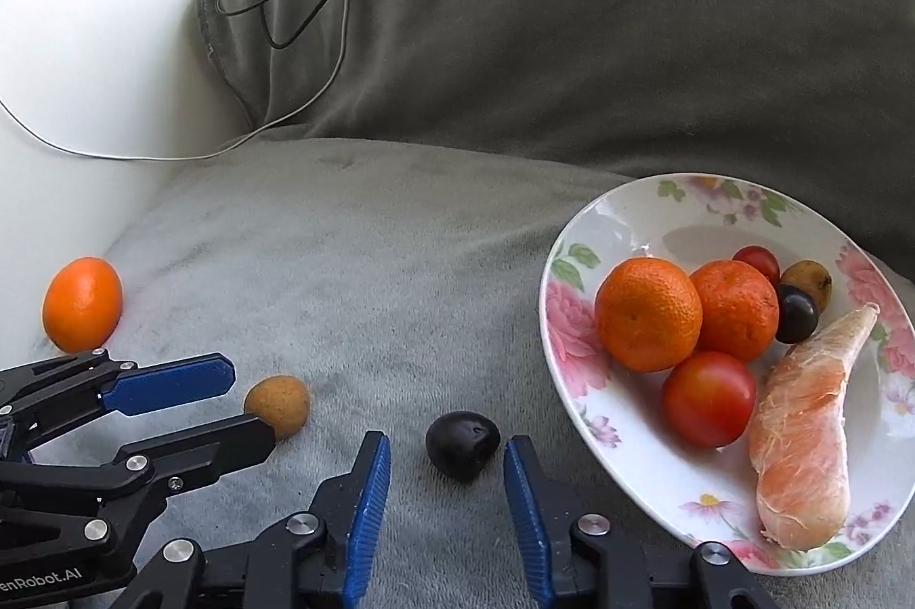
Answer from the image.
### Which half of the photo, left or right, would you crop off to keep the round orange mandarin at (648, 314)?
Left

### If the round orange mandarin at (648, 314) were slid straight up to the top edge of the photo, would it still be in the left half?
No

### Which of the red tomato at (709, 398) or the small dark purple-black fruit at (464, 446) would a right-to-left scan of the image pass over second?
The small dark purple-black fruit

